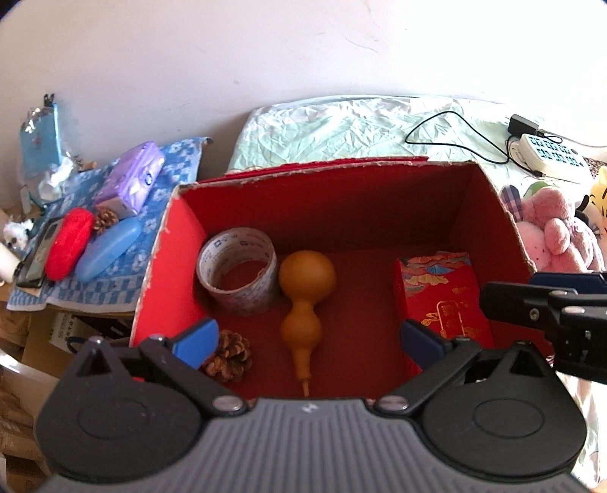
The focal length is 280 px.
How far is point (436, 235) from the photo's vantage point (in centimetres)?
30.4

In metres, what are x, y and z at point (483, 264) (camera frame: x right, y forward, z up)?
(0.159, 0.229, -0.012)

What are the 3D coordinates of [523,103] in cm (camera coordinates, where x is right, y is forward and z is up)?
(54.2, 49.7, 38.2)

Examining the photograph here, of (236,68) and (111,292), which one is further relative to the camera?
(236,68)

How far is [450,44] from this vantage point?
1.387 feet

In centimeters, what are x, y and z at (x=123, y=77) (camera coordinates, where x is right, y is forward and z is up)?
(-45.1, 46.1, 41.5)

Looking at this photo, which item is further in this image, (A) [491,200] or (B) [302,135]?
(B) [302,135]

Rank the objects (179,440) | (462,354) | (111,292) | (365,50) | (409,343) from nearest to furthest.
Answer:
(179,440) → (462,354) → (409,343) → (111,292) → (365,50)

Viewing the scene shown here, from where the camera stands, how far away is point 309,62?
1.603 ft

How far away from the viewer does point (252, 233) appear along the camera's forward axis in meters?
0.290

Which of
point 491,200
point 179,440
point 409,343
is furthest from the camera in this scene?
point 491,200

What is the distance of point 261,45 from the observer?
455 mm

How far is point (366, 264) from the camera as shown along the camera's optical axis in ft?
1.030

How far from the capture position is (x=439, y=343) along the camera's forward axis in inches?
3.69

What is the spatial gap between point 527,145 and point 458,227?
1.023 feet

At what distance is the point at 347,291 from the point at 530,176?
399 mm

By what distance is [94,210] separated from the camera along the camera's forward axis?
0.472 m

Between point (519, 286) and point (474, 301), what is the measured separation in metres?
0.159

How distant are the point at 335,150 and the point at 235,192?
0.832 ft

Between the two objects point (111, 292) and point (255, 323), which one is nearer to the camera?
point (255, 323)

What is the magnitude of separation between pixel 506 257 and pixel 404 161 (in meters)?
0.119

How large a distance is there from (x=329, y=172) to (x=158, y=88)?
560 millimetres

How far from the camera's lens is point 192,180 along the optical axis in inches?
18.92
